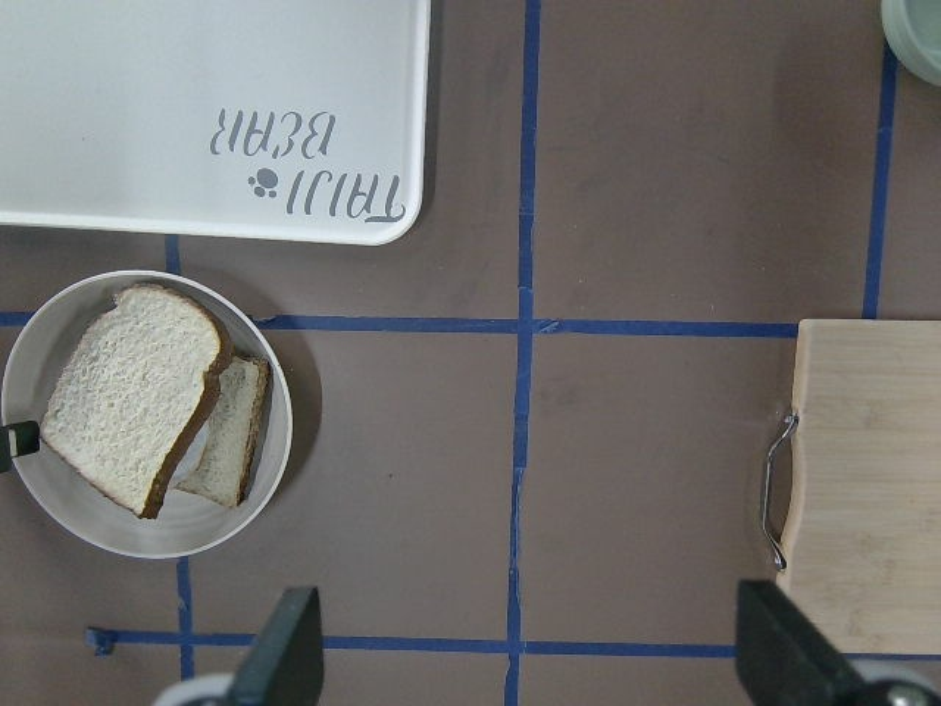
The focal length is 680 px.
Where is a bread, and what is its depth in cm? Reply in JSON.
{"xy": [136, 393], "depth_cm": 44.7}
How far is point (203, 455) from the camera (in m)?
0.473
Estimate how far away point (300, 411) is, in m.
0.487
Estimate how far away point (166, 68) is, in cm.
45.4
